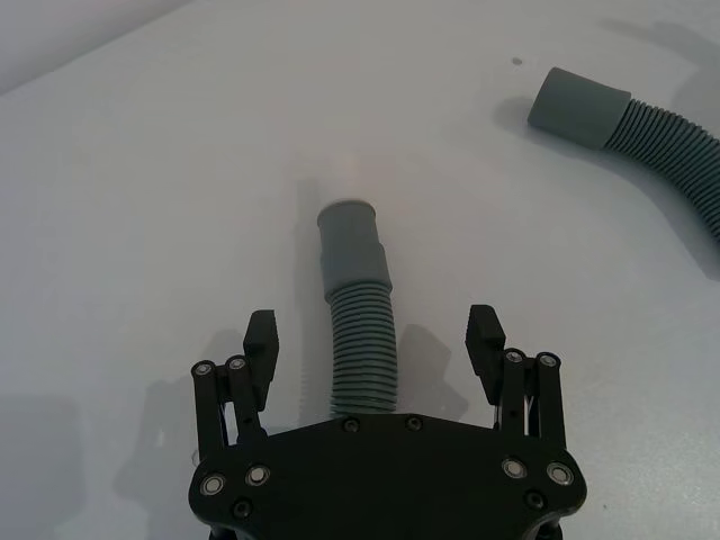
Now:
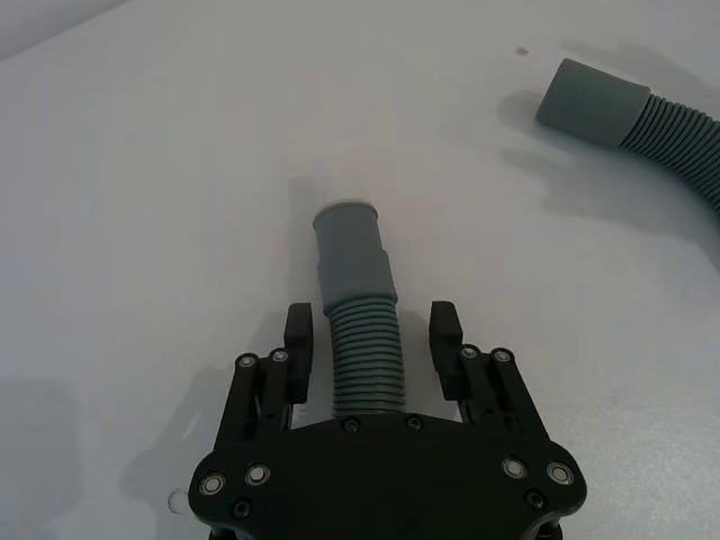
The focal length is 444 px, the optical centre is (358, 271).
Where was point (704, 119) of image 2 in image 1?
[680, 122]
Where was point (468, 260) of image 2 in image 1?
[460, 253]
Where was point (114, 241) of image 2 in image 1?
[140, 236]
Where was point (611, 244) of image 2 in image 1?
[595, 239]
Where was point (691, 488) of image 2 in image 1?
[662, 460]
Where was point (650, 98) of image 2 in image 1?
[631, 102]
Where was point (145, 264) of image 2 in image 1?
[168, 257]
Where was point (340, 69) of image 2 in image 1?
[345, 79]
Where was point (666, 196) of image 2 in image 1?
[649, 194]
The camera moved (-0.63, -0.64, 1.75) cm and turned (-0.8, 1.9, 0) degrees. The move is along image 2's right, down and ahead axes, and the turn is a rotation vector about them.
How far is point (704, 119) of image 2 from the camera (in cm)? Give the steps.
Match in image 1: (680, 122)
Lens distortion: small
Corrected for the turn = (680, 122) rotated by (0.8, -1.9, 0) degrees = (659, 119)
Parallax in x = 659 − 704 = -45 px
Pixels from centre = 659 − 358 = 301 px
Depth = (focal length × move right − pixels from centre × move ahead) ÷ parallax = (444 × (-0.63) − 301 × 1.75) ÷ (-45) = (-279.72 − 526.75) ÷ (-45) = -806.47 ÷ (-45) = 17.9 cm
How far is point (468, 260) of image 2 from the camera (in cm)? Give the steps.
Match in image 1: (460, 253)
Lens distortion: small
Corrected for the turn = (460, 253) rotated by (0.8, -1.9, 0) degrees = (445, 247)
Parallax in x = 445 − 468 = -23 px
Pixels from centre = 445 − 358 = 87 px
Depth = (focal length × move right − pixels from centre × move ahead) ÷ parallax = (444 × (-0.63) − 87 × 1.75) ÷ (-23) = (-279.72 − 152.25) ÷ (-23) = -431.97 ÷ (-23) = 18.8 cm
